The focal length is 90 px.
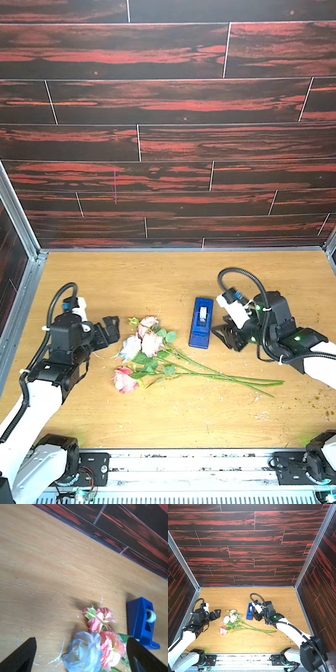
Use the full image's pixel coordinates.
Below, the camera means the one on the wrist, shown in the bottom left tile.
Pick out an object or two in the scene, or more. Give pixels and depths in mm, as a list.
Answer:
- white rose (81, 650): 185 mm

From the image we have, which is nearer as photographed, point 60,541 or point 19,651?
point 19,651

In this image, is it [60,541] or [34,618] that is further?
[60,541]

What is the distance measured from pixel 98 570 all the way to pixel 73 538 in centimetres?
16.8

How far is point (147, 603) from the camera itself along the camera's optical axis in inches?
13.43

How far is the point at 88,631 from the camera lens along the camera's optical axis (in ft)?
0.853

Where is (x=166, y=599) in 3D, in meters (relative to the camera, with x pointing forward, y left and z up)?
(0.603, -0.501, -0.067)

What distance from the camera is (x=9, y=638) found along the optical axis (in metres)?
0.172

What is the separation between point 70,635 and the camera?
0.231 m

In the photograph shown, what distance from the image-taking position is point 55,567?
0.291 m

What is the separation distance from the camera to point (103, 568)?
0.412 m

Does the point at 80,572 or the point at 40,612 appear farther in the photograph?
the point at 80,572

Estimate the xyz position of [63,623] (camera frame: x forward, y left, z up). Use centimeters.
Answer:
(23.4, 5.2, -8.4)

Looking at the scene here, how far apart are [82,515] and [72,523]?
0.055m

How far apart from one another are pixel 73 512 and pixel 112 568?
0.278 metres

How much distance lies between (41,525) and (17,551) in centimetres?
14.7

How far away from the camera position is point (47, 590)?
0.246 metres

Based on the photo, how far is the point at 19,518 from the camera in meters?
0.302
